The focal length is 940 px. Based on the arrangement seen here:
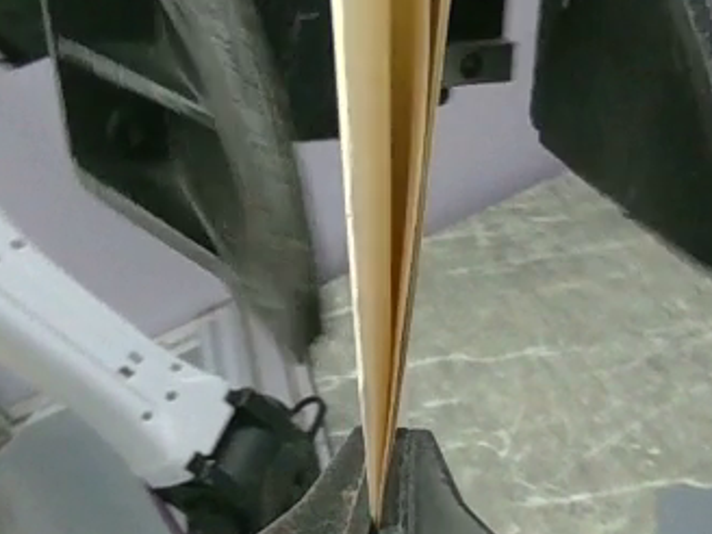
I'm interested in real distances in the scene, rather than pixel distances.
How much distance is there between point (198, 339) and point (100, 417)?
34.5 centimetres

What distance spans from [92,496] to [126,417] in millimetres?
294

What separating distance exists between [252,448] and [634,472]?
0.822 ft

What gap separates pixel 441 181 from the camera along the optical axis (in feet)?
2.788

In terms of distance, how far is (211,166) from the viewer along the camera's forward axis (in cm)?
15.2

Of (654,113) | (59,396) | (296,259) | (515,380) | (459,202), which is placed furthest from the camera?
(459,202)

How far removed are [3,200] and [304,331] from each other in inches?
28.28

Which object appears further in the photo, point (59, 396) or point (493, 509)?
point (493, 509)

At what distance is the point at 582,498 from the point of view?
606 mm

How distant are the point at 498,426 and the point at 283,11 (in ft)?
1.749

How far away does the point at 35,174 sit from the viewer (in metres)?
0.775

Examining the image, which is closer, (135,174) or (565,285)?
(135,174)

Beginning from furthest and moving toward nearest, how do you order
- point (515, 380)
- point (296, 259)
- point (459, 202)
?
point (459, 202), point (515, 380), point (296, 259)

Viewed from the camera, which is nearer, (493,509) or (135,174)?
(135,174)

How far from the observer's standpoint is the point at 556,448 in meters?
0.643

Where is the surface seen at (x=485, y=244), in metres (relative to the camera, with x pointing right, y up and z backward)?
(0.114, 0.019, -0.823)

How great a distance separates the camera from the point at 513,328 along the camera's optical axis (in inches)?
29.05

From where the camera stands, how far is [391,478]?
114mm

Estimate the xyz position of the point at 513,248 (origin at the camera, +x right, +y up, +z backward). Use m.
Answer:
(0.136, 0.015, -0.805)

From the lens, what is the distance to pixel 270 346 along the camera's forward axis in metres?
0.828

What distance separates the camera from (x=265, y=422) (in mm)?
574

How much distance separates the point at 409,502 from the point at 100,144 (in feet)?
0.318

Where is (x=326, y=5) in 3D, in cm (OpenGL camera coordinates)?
(-0.5, 5.0, -18.4)
